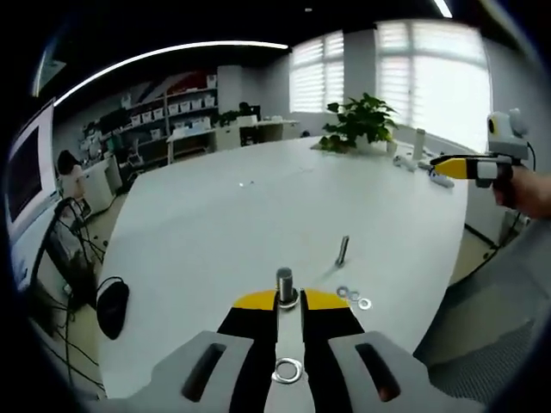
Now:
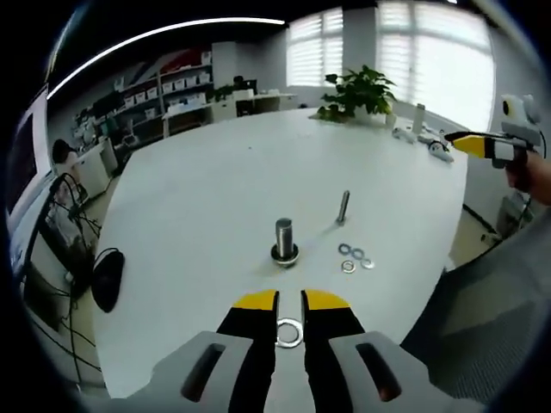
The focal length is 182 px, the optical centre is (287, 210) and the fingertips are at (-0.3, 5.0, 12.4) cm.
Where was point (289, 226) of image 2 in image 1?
[289, 276]
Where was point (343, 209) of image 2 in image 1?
[343, 252]
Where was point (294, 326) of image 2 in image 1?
[293, 364]
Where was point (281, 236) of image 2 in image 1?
[282, 284]
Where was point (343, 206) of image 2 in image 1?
[343, 249]
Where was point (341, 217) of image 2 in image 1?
[340, 258]
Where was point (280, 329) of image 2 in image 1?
[279, 367]
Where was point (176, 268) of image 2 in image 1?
[180, 303]
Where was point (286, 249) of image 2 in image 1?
[286, 294]
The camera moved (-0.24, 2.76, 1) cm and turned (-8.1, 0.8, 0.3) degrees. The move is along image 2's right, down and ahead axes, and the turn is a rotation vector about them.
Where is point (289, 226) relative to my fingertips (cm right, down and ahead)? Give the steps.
In image 1: (289, 276)
Lens distortion: too large to triangulate
Depth by eye ~ 19.3 cm
Right of the camera = (x - centre x) * depth / focal length = (289 - 287) * 19.3 / 182 = 0.2 cm
Down from the camera = (y - centre y) * depth / focal length = (226 - 210) * 19.3 / 182 = 1.7 cm
From the fingertips = (right, down, depth) - fingertips = (0.2, 1.7, 19.3) - (-0.3, 5.0, 12.4) = (0.5, -3.3, 6.9) cm
If I closed now, would that point be between the fingertips? no
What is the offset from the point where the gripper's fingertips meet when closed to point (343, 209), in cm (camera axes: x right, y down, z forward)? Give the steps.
In image 1: (343, 252)
Lens distortion: too large to triangulate
Depth by eye ~ 27.2 cm
Right of the camera ~ 8.6 cm
Down from the camera ~ -0.1 cm
From the fingertips = (right, down, depth) - fingertips = (8.6, -0.1, 27.2) - (-0.3, 5.0, 12.4) = (8.9, -5.1, 14.8) cm
If I closed now, would that point be between the fingertips? no
